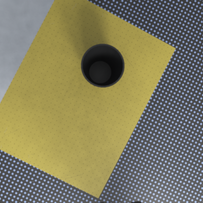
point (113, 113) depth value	505 mm
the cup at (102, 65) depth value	498 mm
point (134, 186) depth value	509 mm
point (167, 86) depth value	511 mm
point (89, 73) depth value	497 mm
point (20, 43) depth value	1411 mm
